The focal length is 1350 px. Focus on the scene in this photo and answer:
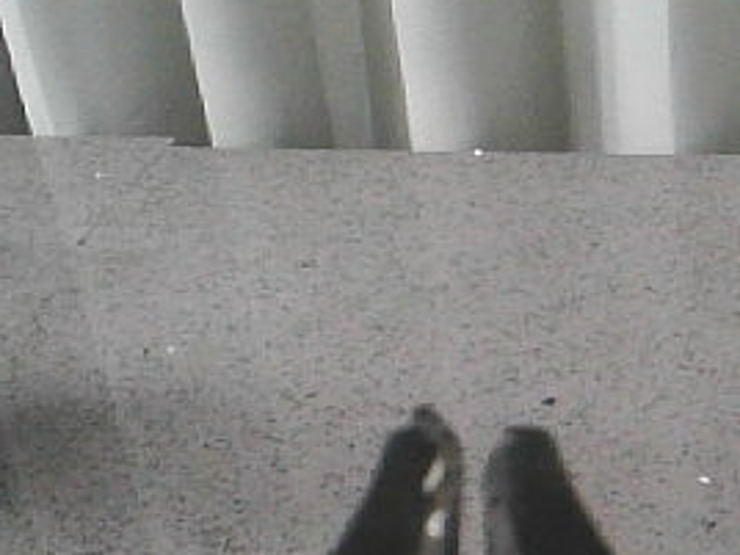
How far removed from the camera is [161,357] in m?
0.614

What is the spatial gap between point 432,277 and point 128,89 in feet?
0.884

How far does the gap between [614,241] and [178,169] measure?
26.4 centimetres

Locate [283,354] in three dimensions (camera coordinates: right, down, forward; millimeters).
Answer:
(-38, 33, 601)

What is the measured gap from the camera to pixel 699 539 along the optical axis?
0.469 metres

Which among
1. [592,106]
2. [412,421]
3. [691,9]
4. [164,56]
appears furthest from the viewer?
[164,56]

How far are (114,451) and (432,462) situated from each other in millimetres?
472

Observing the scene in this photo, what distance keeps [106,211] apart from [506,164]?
0.712ft

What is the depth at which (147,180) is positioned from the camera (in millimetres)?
765

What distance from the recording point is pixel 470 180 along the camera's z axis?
0.709 meters

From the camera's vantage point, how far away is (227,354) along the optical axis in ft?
1.995

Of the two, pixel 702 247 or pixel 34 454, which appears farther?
pixel 702 247

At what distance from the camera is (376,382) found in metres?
0.573

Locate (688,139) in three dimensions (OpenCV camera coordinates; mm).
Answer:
(167, -72, 694)

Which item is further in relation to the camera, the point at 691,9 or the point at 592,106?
the point at 592,106

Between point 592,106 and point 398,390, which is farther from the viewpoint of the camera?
point 592,106

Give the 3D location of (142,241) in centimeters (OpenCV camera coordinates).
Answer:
(-11.7, -1.9, 70.7)

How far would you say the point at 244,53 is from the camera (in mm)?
762

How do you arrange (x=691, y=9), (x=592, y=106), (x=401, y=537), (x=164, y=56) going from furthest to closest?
(x=164, y=56) > (x=592, y=106) > (x=691, y=9) > (x=401, y=537)

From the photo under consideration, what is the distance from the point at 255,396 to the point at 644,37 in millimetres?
269

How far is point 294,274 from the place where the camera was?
655 millimetres

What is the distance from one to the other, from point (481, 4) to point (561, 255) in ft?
0.494

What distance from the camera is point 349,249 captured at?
668 mm
